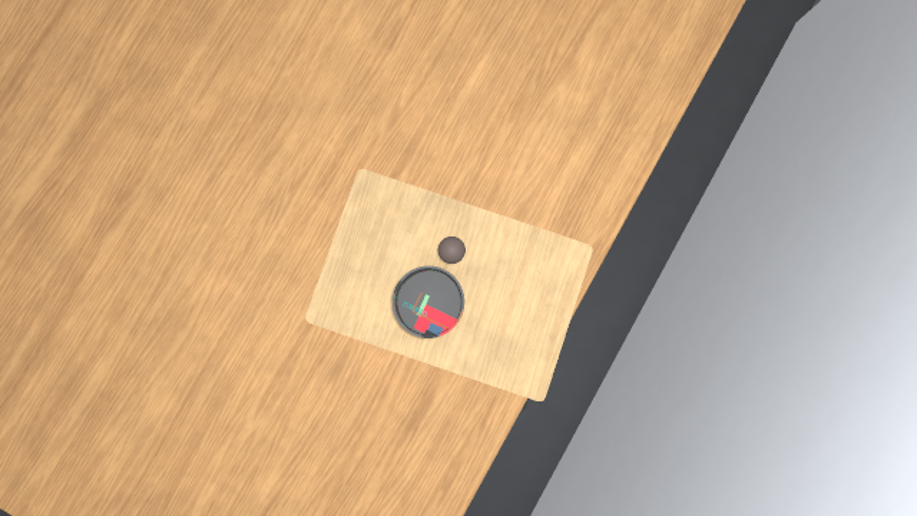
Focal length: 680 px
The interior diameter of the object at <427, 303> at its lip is 0.10 m.
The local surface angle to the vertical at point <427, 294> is 90 deg.
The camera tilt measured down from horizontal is 84 deg.
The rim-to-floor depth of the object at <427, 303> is 0.04 m.
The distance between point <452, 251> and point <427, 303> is 0.09 m.
